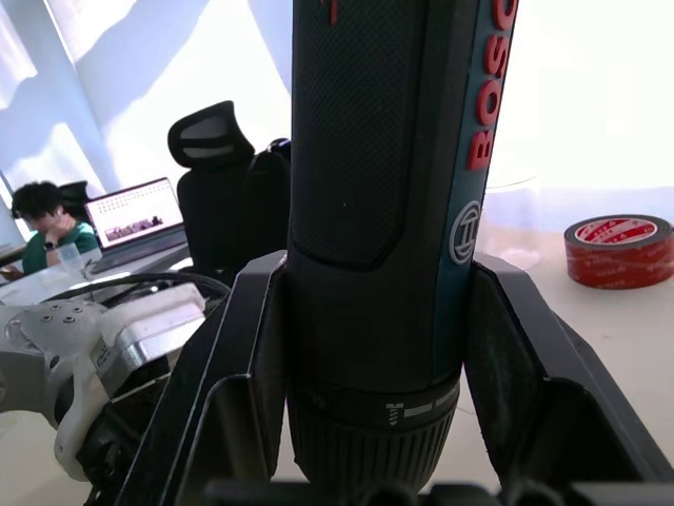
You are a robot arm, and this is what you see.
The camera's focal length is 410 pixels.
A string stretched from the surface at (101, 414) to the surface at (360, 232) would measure 7.5 inches.
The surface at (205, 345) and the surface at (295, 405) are 1.3 inches apart.
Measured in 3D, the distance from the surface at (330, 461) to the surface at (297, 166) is 2.4 inches.
